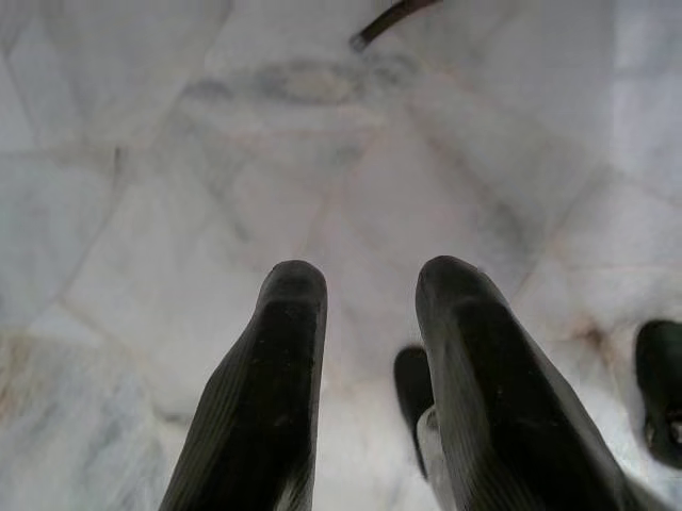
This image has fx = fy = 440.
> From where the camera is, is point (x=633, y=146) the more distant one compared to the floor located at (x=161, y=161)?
No
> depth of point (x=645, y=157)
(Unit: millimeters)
Somewhere near 627 mm.
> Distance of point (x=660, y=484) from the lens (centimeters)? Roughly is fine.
60 cm from the camera.
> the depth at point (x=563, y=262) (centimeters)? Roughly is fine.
The camera is 63 cm from point (x=563, y=262).
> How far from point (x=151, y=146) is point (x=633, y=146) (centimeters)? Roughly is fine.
The distance is about 76 cm.
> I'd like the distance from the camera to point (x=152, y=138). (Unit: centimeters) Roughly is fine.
It's 76 cm away.
